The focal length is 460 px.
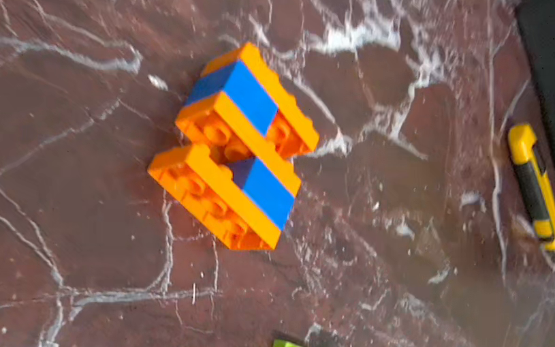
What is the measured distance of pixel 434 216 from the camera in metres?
0.41

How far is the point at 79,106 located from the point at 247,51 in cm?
8.3

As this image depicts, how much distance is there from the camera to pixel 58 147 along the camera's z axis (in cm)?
17.7

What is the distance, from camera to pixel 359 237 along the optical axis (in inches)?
13.06

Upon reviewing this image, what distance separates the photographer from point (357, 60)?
1.154ft

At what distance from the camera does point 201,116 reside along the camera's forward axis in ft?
0.70

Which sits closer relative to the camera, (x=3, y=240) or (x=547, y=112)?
(x=3, y=240)

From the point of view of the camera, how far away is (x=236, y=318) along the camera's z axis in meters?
0.24

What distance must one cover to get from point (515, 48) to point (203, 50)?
0.45 meters

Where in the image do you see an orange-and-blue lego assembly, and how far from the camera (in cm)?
[238, 146], 22.6 cm

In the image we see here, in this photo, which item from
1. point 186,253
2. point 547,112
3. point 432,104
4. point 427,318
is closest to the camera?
point 186,253

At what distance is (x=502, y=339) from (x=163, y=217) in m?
0.40

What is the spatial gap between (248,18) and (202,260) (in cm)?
13.3

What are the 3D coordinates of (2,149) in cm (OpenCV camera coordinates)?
(-10.7, -0.9, 16.0)

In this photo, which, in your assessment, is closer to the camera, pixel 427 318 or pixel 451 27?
pixel 427 318

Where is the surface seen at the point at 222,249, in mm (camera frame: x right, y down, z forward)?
(-30, 38, 239)

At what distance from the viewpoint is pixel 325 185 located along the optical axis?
309mm

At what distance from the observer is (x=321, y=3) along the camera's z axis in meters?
0.33
